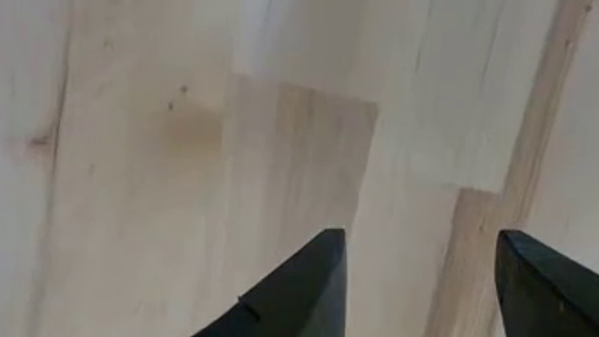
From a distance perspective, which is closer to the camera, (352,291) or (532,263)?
(532,263)

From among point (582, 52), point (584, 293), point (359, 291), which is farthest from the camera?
point (359, 291)

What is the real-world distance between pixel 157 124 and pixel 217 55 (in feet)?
0.088

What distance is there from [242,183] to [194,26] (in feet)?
0.153

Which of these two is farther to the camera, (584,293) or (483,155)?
(483,155)

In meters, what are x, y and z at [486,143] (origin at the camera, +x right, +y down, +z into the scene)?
(0.057, -0.008, 0.165)

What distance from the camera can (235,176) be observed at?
17.2cm

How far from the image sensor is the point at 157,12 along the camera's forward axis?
0.524 feet

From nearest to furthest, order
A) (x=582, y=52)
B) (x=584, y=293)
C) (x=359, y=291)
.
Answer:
(x=584, y=293)
(x=582, y=52)
(x=359, y=291)

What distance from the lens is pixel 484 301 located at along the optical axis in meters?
0.180

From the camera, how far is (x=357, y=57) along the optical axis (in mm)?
160

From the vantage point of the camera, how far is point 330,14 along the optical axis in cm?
15.7

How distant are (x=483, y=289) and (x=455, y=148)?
50 mm

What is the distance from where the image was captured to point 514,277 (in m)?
0.088

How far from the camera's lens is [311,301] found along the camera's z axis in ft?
0.249

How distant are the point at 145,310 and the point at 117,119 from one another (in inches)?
2.42

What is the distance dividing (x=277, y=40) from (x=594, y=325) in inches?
4.68

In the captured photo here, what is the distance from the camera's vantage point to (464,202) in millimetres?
170

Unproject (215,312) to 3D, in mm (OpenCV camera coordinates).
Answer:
(-26, 46, 185)

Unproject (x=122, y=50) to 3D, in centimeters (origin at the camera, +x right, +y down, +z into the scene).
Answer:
(-4.8, -3.3, 16.3)

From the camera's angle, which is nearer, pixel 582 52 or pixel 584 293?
pixel 584 293

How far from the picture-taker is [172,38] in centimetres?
16.1
